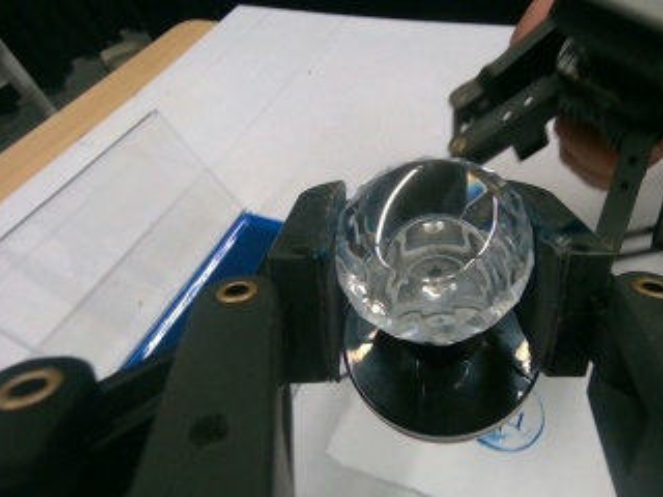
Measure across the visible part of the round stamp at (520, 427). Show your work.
Physical span ≈ 3.0 cm
Endpoints: (496, 449), (542, 410)
Span in the image = √((542 - 496)² + (449 - 410)²) = 60 px
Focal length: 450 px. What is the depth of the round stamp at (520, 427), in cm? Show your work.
Distance = focal length · physical span / span in the image = 450 · 3.0 / 60 = 22.5 cm
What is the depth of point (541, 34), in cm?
18.3
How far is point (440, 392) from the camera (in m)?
0.10
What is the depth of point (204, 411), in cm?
5.3
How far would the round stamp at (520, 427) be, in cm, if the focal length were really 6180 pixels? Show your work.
Distance = focal length · physical span / span in the image = 6180 · 3.0 / 60 = 309.0 cm
